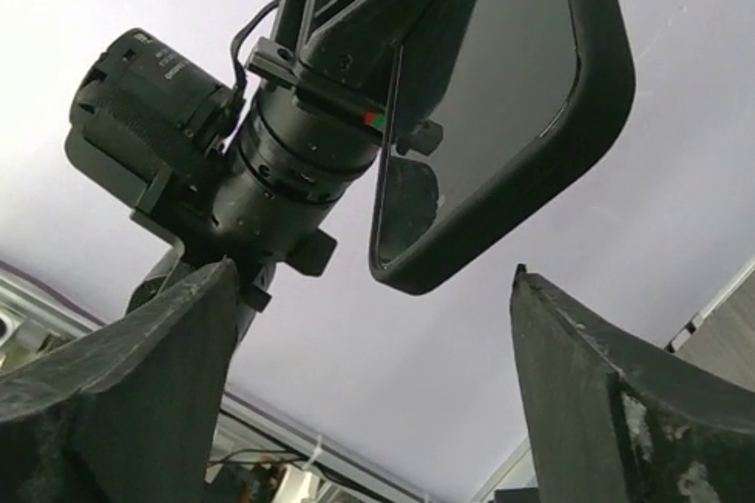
Measured sideways from the fingers, the position of the phone at (x=513, y=67) is 2.8 cm right.
In the pointing direction, the distance still to close between the jaws and the phone at (x=513, y=67) is 2.2 cm.
